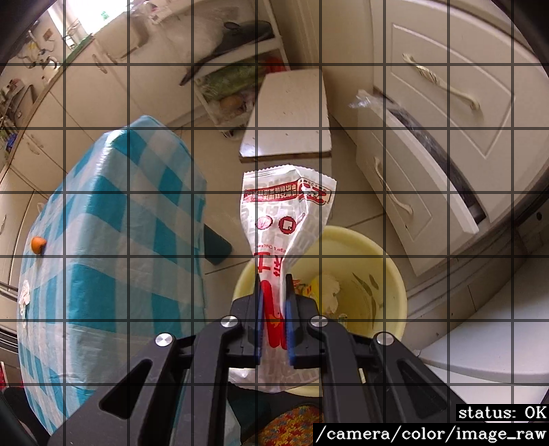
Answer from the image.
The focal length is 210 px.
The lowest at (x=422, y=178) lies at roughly 25 centimetres from the camera.
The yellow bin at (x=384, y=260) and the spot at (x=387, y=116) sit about 24 centimetres from each other.
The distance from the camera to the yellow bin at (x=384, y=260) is 24 centimetres.
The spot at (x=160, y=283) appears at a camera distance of 24 centimetres.
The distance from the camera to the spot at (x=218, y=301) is 54 centimetres.
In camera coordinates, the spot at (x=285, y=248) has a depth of 11 centimetres.
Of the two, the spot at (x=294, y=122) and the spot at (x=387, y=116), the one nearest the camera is the spot at (x=387, y=116).
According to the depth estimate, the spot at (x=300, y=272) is 38 centimetres from the camera.
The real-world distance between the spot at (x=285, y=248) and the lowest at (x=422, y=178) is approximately 28 centimetres.
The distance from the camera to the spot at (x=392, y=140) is 29 centimetres.
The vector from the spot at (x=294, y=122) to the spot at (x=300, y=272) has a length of 29 centimetres.
